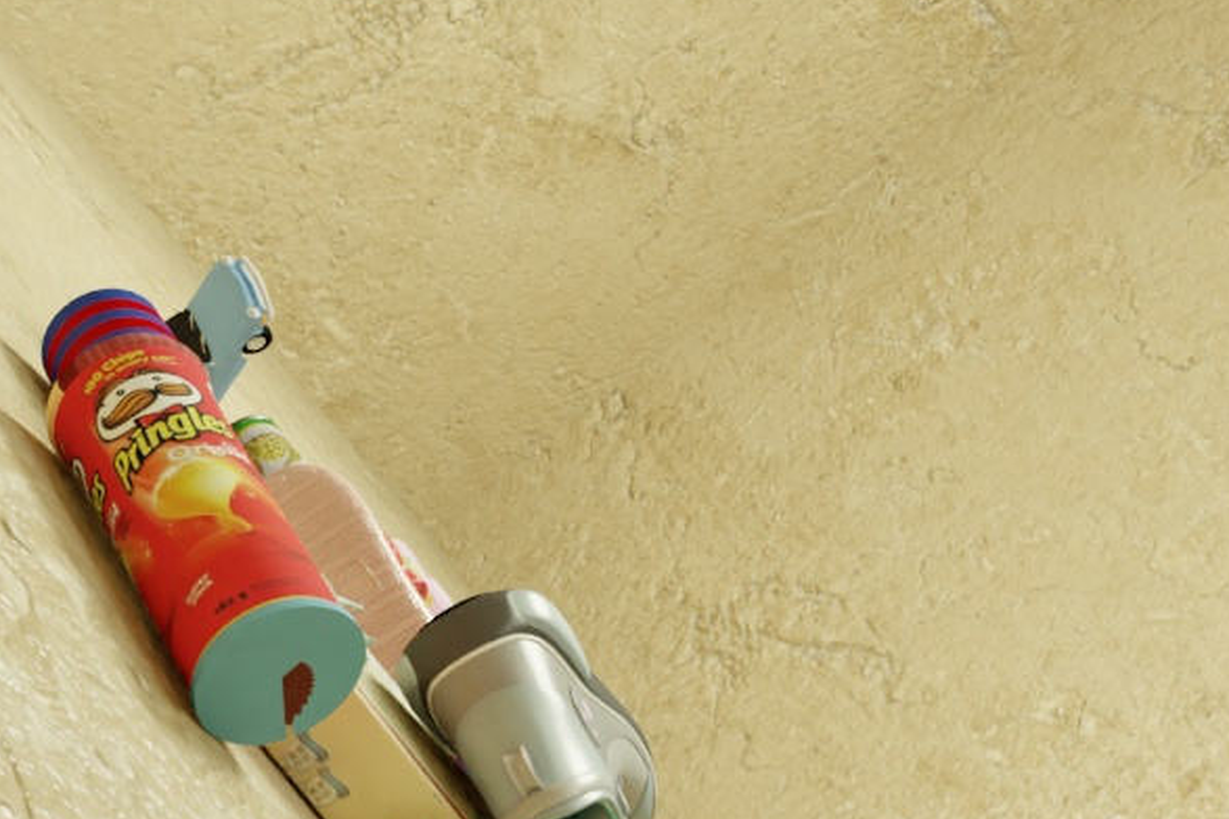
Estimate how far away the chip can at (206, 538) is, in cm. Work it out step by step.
Edges: (113, 343), (315, 727)
Actual span parallel to the image plane ≈ 20.4 cm
Apparent span = √((315 - 113)² + (727 - 343)²) = 434 px
Focal length ≈ 1920 px
Depth = focal length · actual span / apparent span = 1920 · 20.4 / 434 = 90.2 cm
